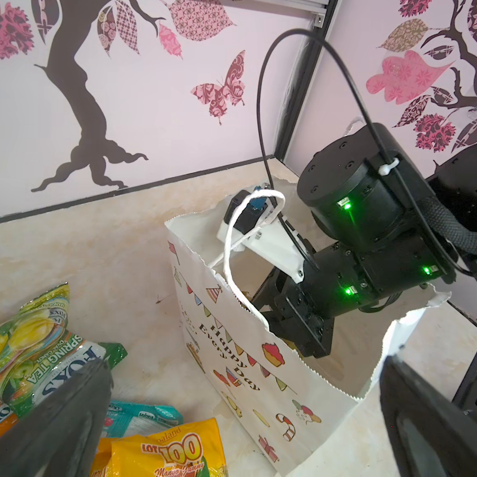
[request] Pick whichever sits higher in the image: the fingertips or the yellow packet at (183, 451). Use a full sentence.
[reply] The fingertips are higher in the image.
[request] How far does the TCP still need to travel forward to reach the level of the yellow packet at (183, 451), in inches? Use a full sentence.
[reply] In the gripper's forward direction, the gap from the tips to the yellow packet at (183, 451) measures 4.0 in.
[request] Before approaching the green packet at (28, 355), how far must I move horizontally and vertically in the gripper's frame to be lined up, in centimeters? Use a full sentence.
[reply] It's 25.8 cm to the left and 20.6 cm down in the gripper's frame.
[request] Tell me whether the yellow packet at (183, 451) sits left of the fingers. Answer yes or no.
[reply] Yes
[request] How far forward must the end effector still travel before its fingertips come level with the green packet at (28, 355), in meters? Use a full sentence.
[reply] Measured along the approach axis, the fingertips are short of the green packet at (28, 355) by 0.174 m.
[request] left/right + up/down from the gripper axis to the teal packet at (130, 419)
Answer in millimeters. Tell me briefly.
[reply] Shift 137 mm to the left and 283 mm down.
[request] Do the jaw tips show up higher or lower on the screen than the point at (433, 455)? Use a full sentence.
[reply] The jaw tips are higher in the image.
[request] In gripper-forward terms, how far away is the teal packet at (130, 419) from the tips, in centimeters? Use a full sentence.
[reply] The approach depth from the fingertips to the teal packet at (130, 419) is about 14.7 cm.
